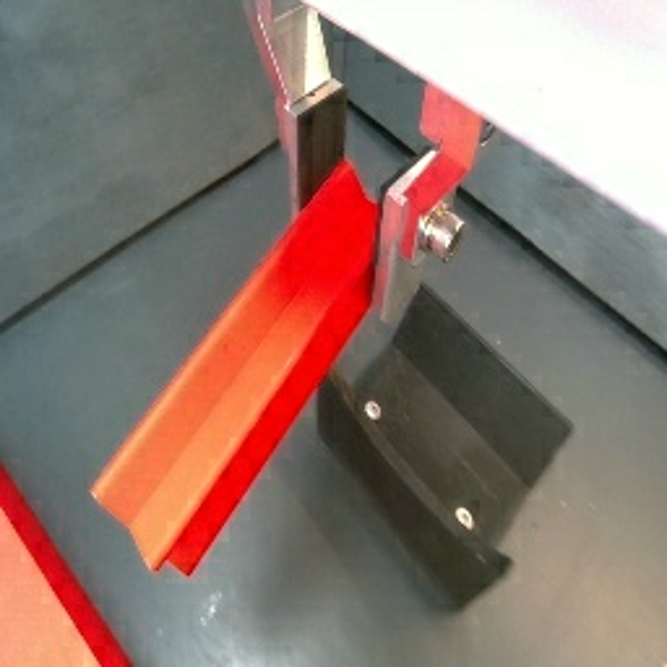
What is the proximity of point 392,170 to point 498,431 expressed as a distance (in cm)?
22.6

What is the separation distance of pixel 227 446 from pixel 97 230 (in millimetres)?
288

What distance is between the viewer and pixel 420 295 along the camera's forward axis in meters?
0.288

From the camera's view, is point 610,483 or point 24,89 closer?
point 610,483

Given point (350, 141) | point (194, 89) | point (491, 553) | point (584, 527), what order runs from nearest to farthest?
point (491, 553) → point (584, 527) → point (194, 89) → point (350, 141)

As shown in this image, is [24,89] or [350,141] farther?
[350,141]

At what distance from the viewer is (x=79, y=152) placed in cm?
32.7

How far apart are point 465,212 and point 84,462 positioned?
0.348 meters

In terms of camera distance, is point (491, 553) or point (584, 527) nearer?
point (491, 553)

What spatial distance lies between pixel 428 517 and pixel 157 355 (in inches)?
8.39

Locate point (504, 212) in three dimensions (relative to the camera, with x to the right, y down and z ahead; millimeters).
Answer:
(160, -84, 364)

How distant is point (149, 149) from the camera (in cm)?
35.3

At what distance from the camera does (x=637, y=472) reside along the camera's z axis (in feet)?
0.893

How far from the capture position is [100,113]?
33.2cm

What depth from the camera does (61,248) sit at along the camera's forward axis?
1.066 feet

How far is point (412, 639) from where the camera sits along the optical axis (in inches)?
8.91

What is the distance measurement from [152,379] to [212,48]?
0.237m

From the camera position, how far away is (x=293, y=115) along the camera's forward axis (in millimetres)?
134

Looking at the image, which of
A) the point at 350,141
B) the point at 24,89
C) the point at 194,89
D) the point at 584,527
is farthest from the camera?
the point at 350,141

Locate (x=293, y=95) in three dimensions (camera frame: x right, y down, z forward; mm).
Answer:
(-11, -60, 135)

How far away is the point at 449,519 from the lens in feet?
0.646

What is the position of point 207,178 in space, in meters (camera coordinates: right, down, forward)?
(-0.111, -0.111, 0.381)

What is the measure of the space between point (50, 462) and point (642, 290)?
1.444ft
